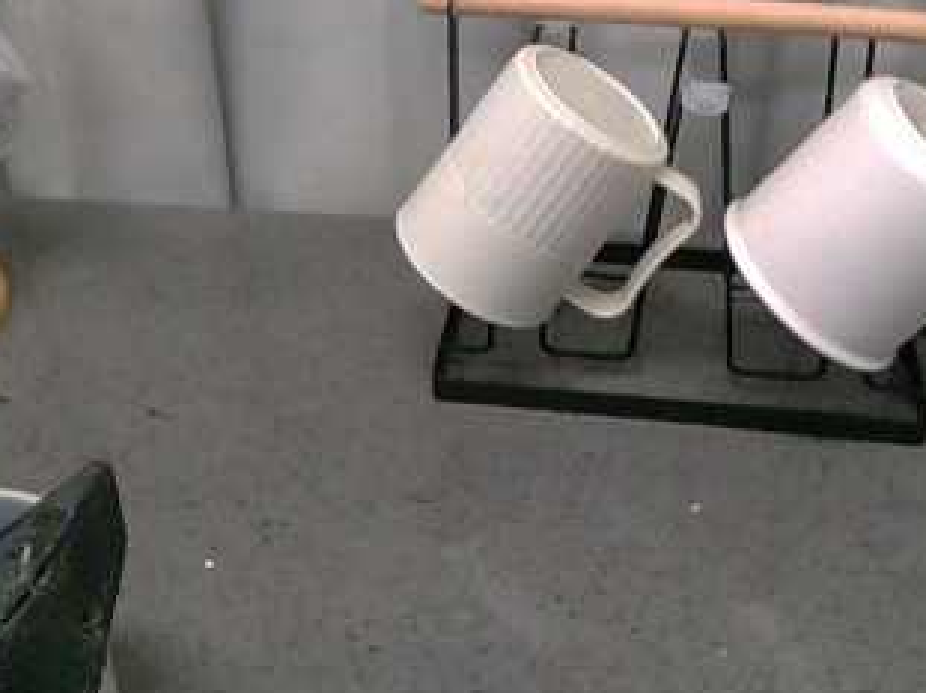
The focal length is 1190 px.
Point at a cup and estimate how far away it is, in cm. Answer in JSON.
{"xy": [558, 156], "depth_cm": 46.2}
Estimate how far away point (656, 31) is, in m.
0.539
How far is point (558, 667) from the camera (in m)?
0.422
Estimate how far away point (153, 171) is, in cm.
70.2
